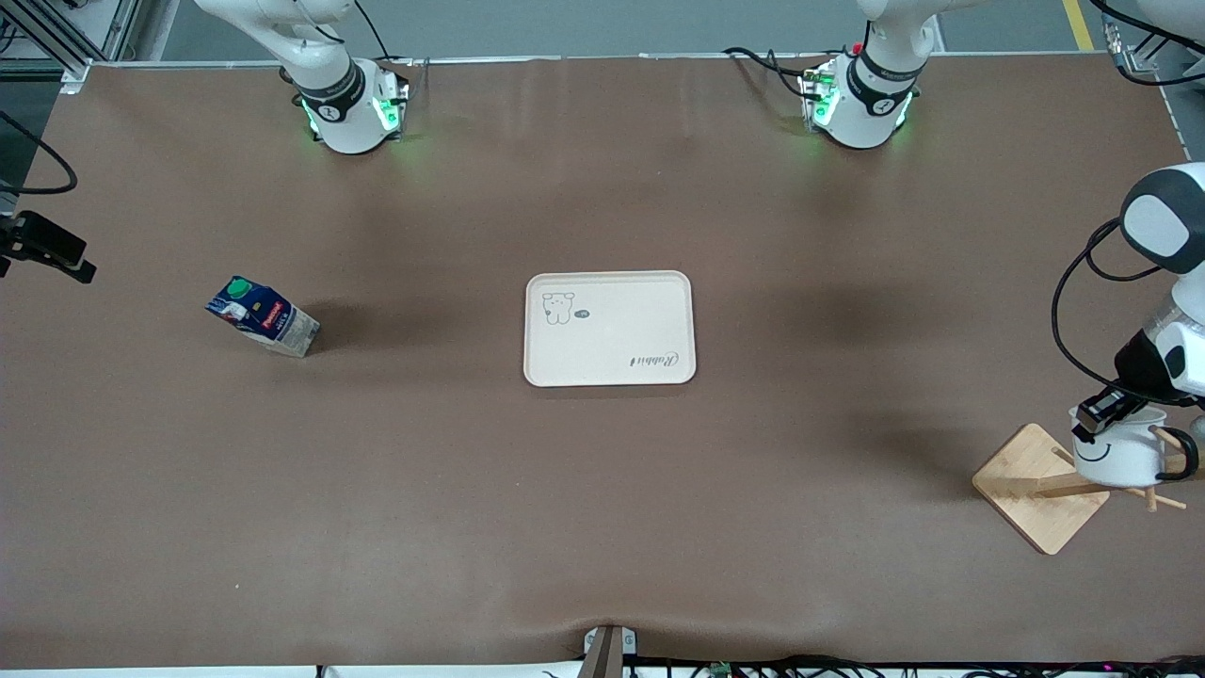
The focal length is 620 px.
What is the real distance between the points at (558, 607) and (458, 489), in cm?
25.3
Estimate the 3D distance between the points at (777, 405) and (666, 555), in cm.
31.8
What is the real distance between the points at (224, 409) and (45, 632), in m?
0.41
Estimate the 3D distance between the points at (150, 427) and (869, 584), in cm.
124.0
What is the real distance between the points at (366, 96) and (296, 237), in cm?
30.7
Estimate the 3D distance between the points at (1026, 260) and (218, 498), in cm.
151.2
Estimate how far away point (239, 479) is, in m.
1.05
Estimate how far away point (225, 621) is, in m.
0.97
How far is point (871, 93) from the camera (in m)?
1.14
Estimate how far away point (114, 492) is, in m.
1.05
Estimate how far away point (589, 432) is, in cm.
107.0
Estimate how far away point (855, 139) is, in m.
1.24
